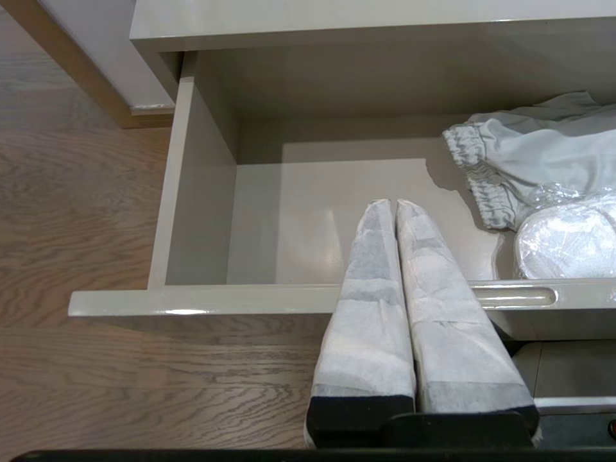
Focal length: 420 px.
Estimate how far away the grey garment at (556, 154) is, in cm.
55.2
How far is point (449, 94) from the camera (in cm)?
53.4
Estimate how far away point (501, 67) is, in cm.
47.7
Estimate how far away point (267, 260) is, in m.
0.527
